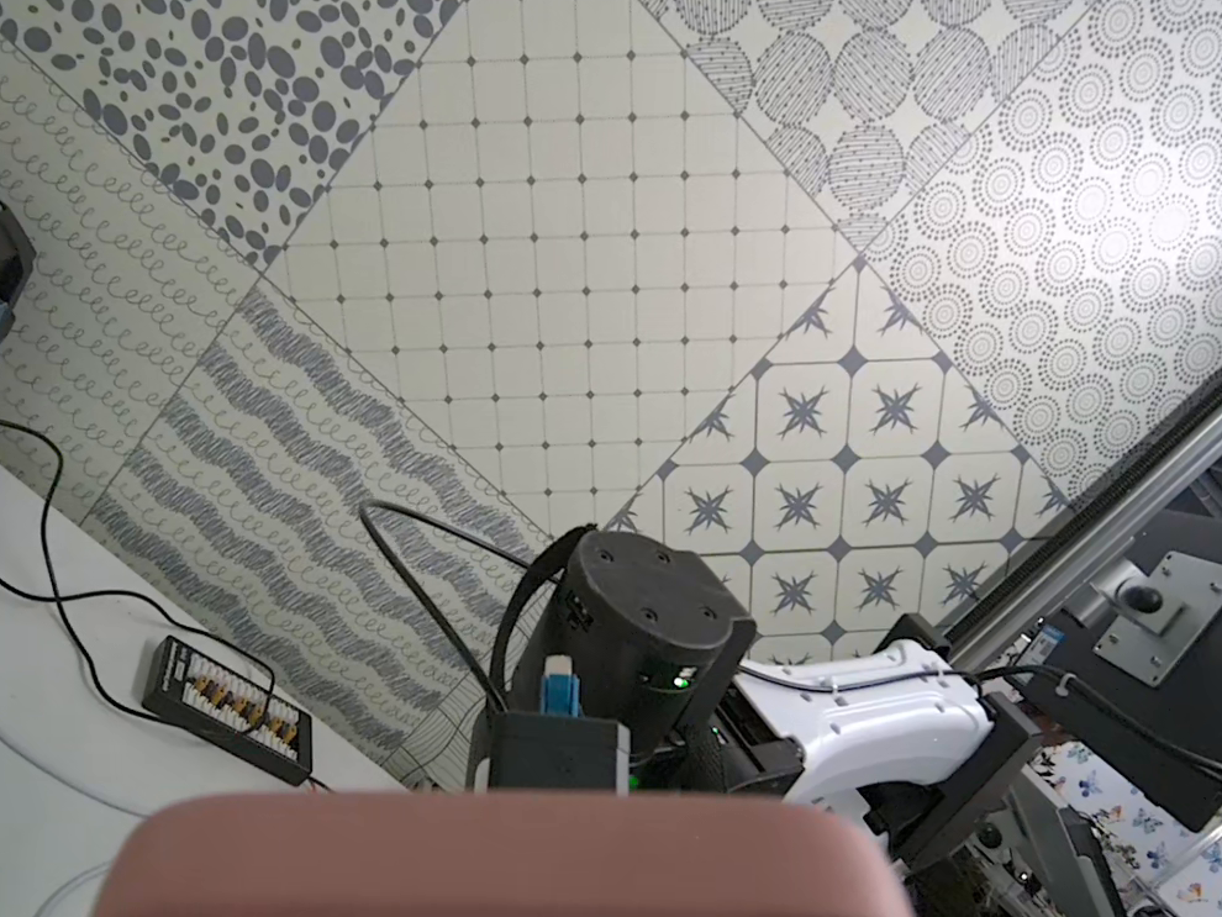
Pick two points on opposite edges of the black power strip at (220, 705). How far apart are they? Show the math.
Real size ≈ 14.2 cm
Edges: (152, 668), (311, 756)
Size in the image = √((311 - 152)² + (756 - 668)²) = 182 px
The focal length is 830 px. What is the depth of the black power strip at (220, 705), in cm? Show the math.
Depth = focal length × real size / size in the image = 830 × 14.2 / 182 = 64.8 cm
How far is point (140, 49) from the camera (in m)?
0.65
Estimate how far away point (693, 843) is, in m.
0.07
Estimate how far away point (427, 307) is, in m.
0.70
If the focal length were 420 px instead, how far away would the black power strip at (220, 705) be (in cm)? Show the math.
Depth = focal length × real size / size in the image = 420 × 14.2 / 182 = 32.8 cm
